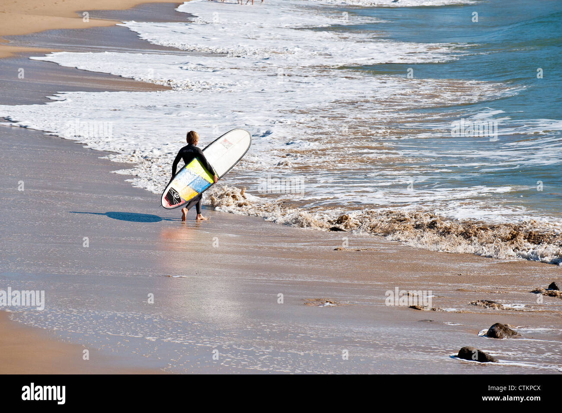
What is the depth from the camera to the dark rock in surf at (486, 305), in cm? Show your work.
Edge pixels: (469, 302), (503, 306)
True size across the view ≈ 29.4 cm
Size in the image = √((503 − 469)² + (306 − 302)²) = 34 px
Focal length ≈ 1240 px
Distance = focal length × true size ÷ size in the image = 1240 × 29.4 ÷ 34 = 1072.2 cm
